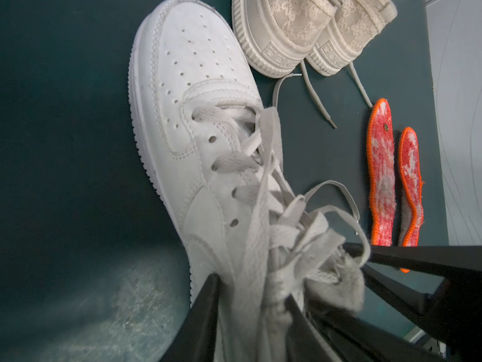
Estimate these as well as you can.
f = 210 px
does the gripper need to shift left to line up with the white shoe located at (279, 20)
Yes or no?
No.
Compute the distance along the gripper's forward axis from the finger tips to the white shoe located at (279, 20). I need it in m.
Approx. 0.143 m.
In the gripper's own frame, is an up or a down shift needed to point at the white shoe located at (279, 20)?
Up.
